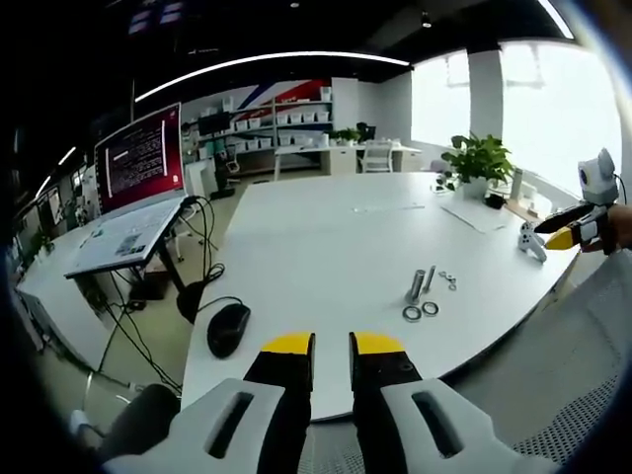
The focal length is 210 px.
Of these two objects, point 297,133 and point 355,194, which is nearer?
point 355,194

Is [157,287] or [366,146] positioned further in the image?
[366,146]

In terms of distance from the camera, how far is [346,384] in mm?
238

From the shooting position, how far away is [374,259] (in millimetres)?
488

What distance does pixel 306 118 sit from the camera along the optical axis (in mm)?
4404

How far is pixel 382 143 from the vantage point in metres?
2.854

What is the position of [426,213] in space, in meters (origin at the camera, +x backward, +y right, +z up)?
(-0.716, 0.363, 0.099)

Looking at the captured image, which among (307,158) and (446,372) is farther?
(307,158)

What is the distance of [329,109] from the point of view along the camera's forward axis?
4.514m

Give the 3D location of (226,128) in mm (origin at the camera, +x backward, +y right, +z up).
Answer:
(-3026, -1815, 1989)

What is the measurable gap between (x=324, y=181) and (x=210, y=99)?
5172 mm

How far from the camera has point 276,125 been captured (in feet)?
14.255

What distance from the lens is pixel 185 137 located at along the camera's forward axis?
10.778 ft

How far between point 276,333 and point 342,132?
3458 mm

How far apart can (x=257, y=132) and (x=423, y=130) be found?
12.195 ft

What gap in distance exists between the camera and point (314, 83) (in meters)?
4.201

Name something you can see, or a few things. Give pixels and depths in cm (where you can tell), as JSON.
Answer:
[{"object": "potted plant", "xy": [476, 158], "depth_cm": 78.8}, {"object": "white table", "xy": [326, 247], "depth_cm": 54.3}, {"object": "short threaded stud", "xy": [416, 285], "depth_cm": 34.5}, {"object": "black mouse", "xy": [228, 330], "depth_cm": 28.2}, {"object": "screen", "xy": [138, 158]}, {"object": "paper sheet", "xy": [474, 212], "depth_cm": 73.0}]

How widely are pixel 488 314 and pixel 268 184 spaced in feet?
3.853
